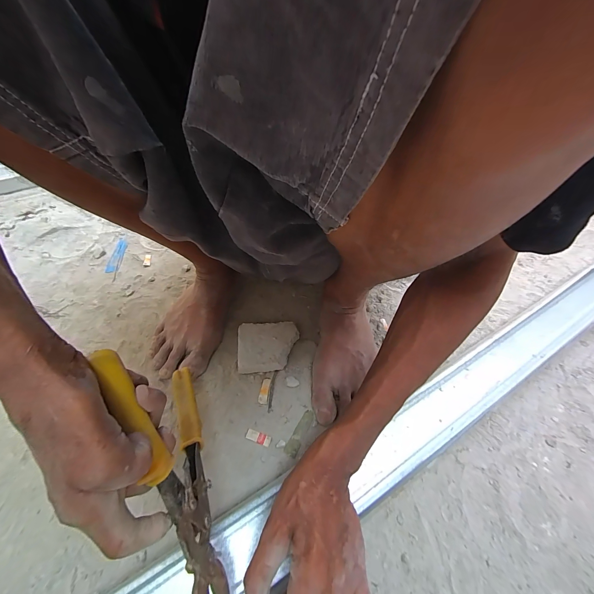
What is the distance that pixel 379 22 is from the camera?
80mm

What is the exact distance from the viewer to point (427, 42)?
0.234 feet

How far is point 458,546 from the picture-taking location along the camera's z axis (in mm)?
289

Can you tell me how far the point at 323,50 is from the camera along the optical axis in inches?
3.86

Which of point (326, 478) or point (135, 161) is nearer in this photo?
point (135, 161)

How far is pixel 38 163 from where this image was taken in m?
0.185

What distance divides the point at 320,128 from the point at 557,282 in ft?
2.148

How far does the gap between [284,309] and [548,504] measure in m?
0.404

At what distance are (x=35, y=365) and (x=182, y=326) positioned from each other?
0.265 meters

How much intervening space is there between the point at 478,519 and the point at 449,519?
32 mm

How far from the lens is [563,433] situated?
370mm

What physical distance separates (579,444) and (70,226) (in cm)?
91.1

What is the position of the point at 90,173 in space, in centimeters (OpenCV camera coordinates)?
(-14.7, -8.8, 19.9)

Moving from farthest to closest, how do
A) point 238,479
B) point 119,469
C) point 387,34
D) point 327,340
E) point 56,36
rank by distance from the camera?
point 327,340 → point 238,479 → point 119,469 → point 56,36 → point 387,34

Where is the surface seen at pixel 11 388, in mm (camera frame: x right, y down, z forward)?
(-153, 49, 151)

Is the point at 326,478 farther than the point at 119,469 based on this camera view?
Yes

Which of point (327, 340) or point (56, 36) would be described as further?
point (327, 340)

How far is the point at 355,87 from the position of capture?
0.329ft

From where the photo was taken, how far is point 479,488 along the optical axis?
0.325 metres

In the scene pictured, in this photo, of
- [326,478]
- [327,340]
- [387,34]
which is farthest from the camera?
[327,340]

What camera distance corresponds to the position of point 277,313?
47.1 cm

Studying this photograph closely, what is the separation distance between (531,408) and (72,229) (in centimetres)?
85.2

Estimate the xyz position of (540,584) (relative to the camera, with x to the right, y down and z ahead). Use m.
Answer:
(0.236, 0.278, 0.272)
